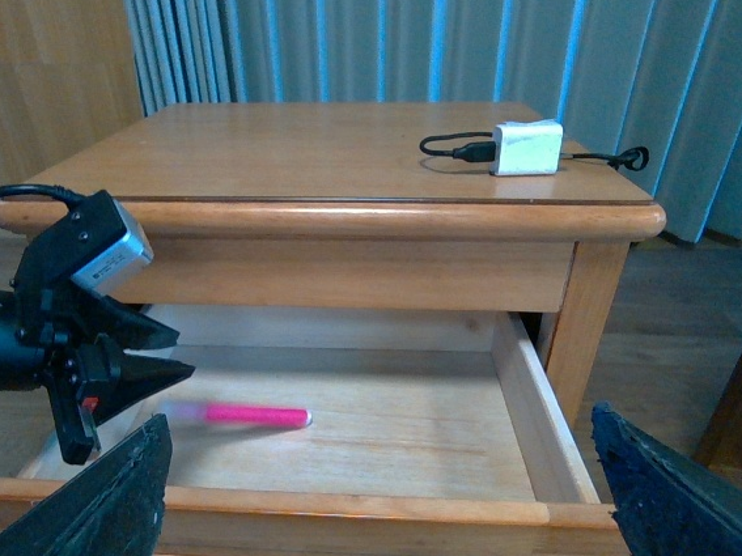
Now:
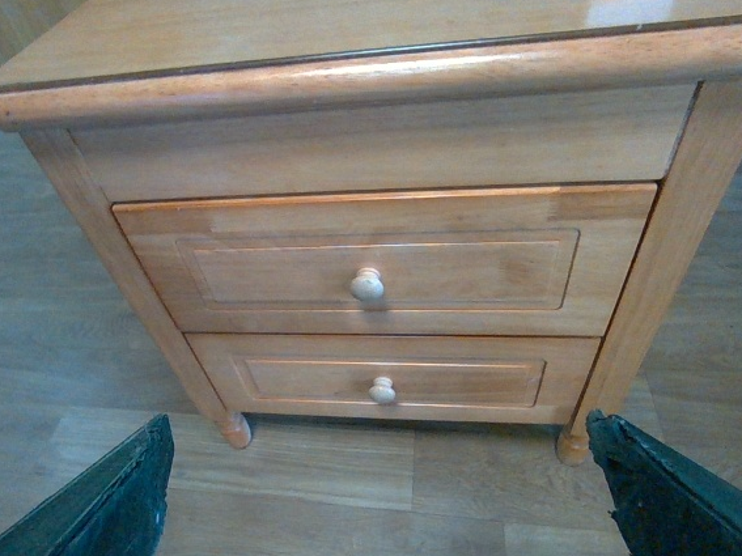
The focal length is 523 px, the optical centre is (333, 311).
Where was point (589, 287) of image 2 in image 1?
[509, 402]
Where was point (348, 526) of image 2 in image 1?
out of view
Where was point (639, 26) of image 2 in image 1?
[531, 200]
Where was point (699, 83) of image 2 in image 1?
[576, 242]
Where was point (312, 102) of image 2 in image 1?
[290, 232]
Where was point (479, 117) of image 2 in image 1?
[420, 254]
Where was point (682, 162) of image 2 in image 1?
[571, 299]
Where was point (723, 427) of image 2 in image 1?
hidden
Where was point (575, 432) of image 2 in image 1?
hidden
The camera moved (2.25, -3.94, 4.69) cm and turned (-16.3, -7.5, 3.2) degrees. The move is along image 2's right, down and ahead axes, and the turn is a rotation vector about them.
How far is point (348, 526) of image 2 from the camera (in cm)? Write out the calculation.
In image 1: out of view, so can't triangulate
Depth ≈ 60.5 cm
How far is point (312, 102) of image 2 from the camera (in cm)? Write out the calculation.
In image 1: (290, 232)
Lens distortion: small
With the camera's turn undone = (290, 232) rotated by (16.3, 7.5, -3.2) degrees = (349, 70)
Parallax in x = 349 - 312 = 37 px
Pixels from centre = 349 - 333 = 16 px
Depth = (focal length * move right - pixels from centre * move ahead) / parallax = (523 * 2.25 - 16 * 4.69) / 37 = (1176.75 - 75.04) / 37 = 1101.71 / 37 = 29.8 cm
